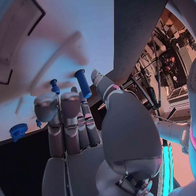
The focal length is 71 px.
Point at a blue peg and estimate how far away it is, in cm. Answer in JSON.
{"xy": [83, 83], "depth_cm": 12.0}
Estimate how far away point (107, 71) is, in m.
0.222
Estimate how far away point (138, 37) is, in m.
0.140
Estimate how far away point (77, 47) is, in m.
0.081
